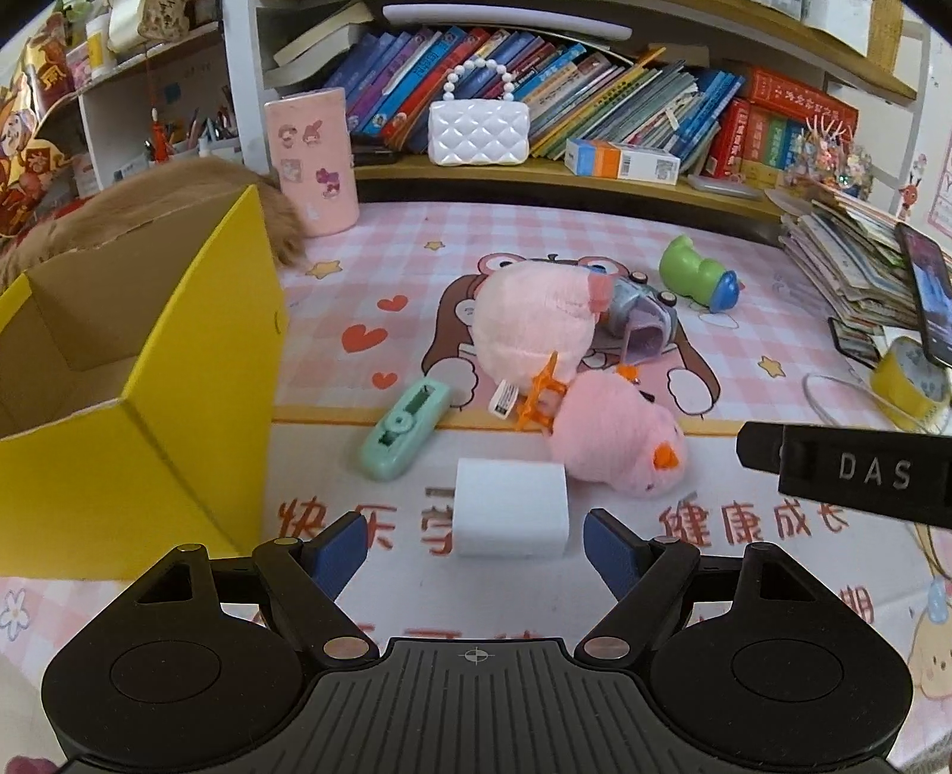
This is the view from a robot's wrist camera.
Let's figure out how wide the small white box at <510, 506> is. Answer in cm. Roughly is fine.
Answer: 5
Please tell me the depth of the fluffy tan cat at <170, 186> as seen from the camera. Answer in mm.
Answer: 341
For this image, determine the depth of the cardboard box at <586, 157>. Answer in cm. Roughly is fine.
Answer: 47
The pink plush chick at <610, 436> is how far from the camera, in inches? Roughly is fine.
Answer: 8
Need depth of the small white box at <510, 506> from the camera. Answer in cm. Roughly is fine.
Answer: 19
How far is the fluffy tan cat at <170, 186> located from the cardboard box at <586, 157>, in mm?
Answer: 483
